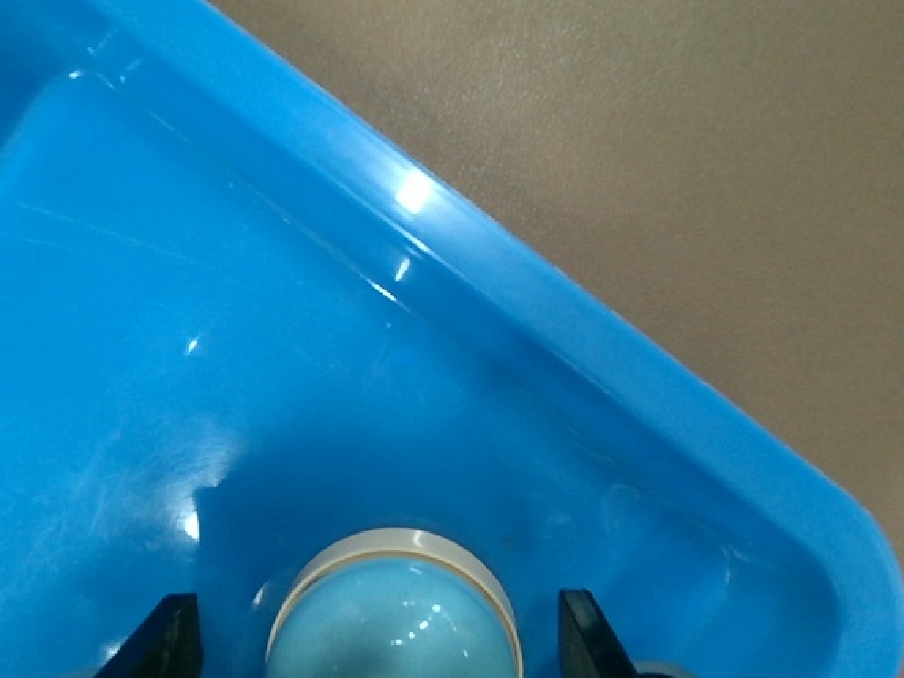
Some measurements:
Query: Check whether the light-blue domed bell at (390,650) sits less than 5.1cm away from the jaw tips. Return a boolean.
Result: true
